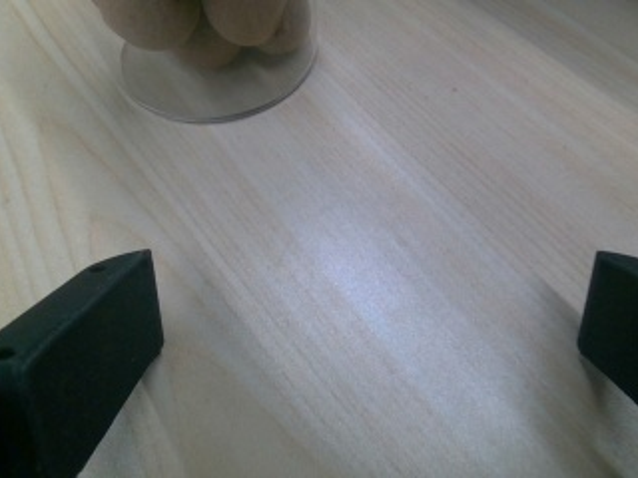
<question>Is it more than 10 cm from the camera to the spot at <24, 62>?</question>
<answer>Yep.</answer>
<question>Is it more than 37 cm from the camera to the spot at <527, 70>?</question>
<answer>Nope.</answer>
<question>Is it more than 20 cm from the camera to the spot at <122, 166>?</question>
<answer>Nope.</answer>
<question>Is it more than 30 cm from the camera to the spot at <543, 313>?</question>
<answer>Nope.</answer>
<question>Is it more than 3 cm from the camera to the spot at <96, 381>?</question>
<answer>Yep.</answer>
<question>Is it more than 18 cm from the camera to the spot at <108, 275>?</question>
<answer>Nope.</answer>
